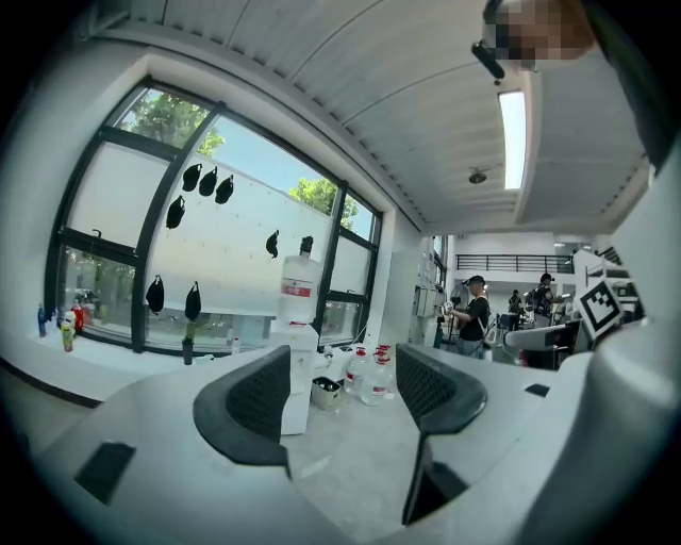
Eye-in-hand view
how far away is the spot at (346, 202) from the camera in this shot
Use mm. Roughly is fine.
=> 2183 millimetres
how far away is the dispenser seen at (299, 350) from the camera in this shot
Use mm. Roughly is fine.
=> 928 millimetres
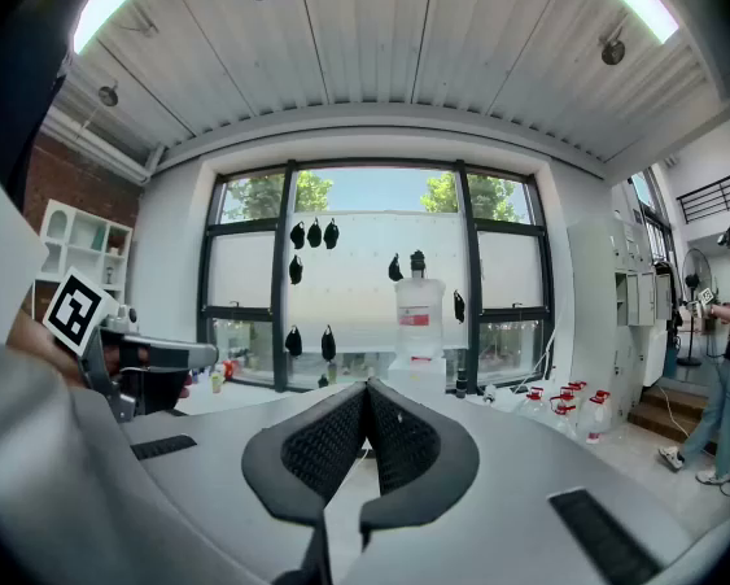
how far away is the spot at (489, 361) from the camera in this shot
Use mm. Roughly is fine.
=> 1618 millimetres
how far away is the spot at (201, 274) from the camera in this shot
Use mm. Roughly is fine.
=> 1670 millimetres
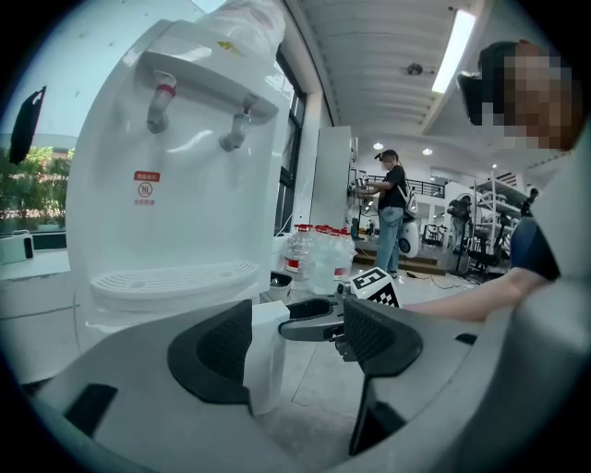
how far away is the spot at (261, 132) from the camera in this shot
Use mm. Roughly is fine.
=> 207 millimetres
how far away is the spot at (337, 225) from the camera in this shot
Use mm. Roughly is fine.
=> 1601 millimetres
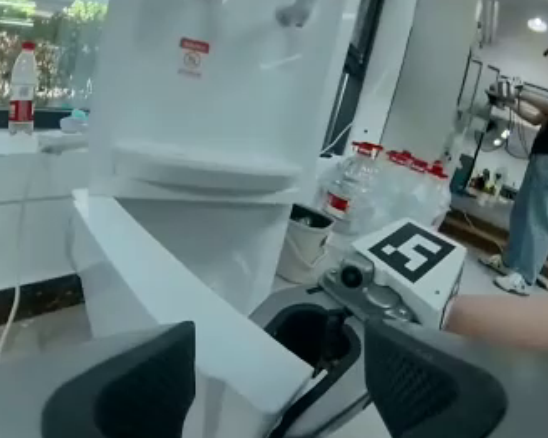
how far away is the spot at (336, 311) from the camera in this shot
Use mm. Roughly is fine.
=> 189 millimetres
how far away is the spot at (92, 198) from the camera in this shot
Use mm. Roughly is fine.
=> 249 millimetres
